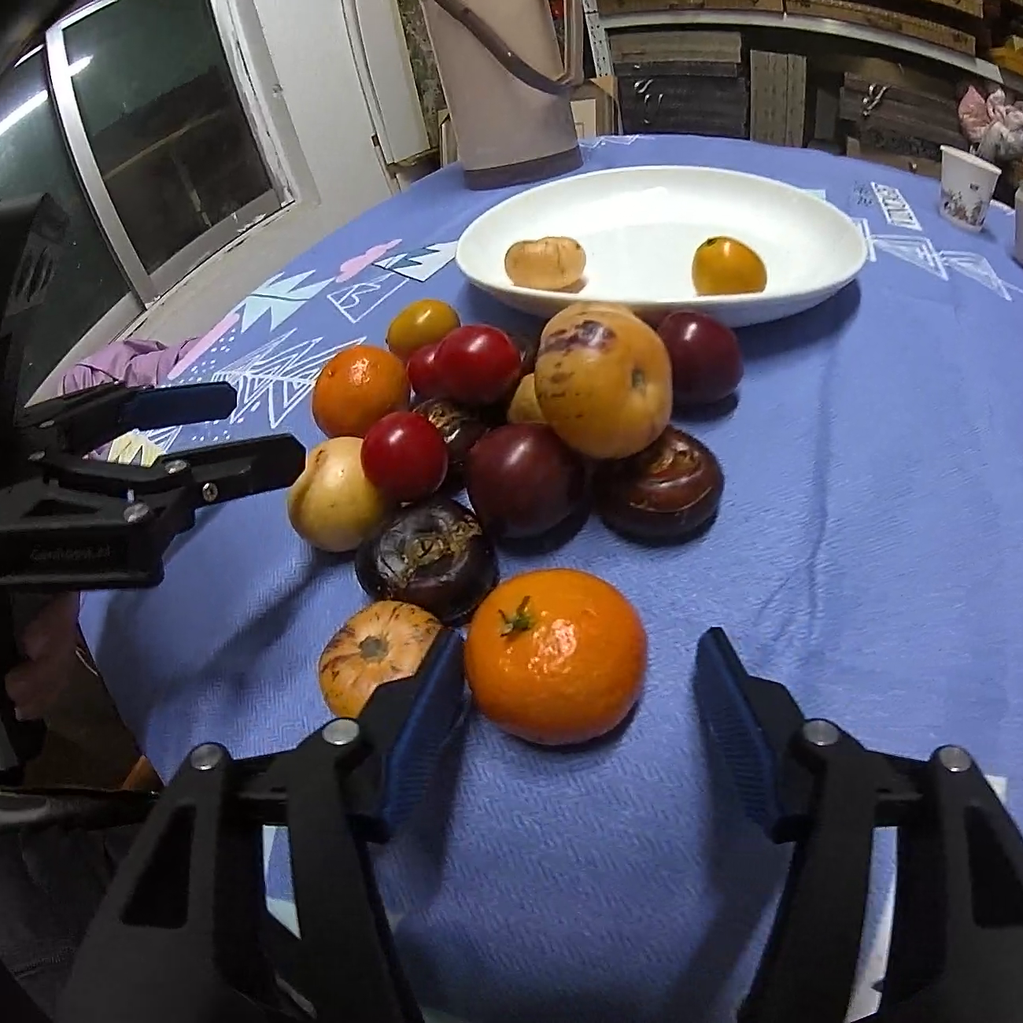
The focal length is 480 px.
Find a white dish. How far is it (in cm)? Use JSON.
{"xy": [640, 222], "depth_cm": 31.6}
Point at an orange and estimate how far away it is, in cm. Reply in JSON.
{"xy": [557, 644], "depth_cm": 10.4}
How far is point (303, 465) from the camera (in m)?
0.145
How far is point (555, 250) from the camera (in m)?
0.232
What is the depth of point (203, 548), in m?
0.191
